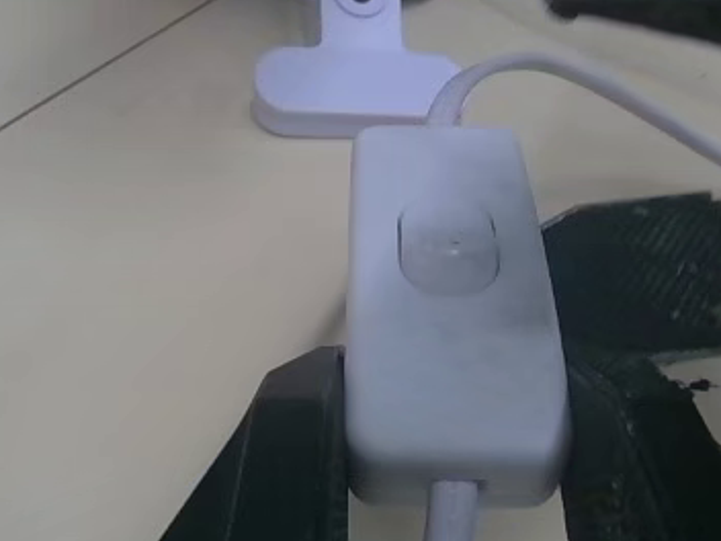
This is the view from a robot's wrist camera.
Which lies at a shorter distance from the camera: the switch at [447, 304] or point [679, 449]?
Point [679, 449].

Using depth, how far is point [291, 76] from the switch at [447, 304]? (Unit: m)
The distance is about 0.195 meters.

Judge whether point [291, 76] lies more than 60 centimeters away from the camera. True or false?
False.

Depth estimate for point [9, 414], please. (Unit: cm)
Looks like 18.4 centimeters.

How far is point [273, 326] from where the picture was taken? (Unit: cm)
Close to 21.1 centimeters.

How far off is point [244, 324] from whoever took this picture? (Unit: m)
Roughly 0.211 meters.

